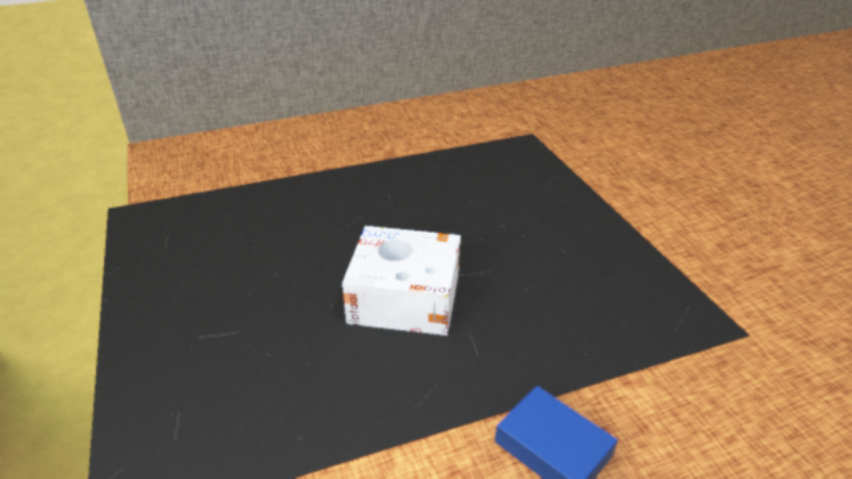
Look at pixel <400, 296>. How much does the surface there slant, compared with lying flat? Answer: 89 deg.
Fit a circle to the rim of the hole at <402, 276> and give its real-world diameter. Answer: 0.5 inches.
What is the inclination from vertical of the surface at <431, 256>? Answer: 90 deg.
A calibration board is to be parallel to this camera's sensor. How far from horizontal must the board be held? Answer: 53 deg.
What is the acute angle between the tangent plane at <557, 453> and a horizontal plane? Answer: 0 deg.
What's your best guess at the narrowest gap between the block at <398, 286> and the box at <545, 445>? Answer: 3.7 inches.
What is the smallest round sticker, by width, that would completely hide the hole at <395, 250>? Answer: 1.2 inches.
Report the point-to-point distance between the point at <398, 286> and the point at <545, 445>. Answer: 6.5 inches.
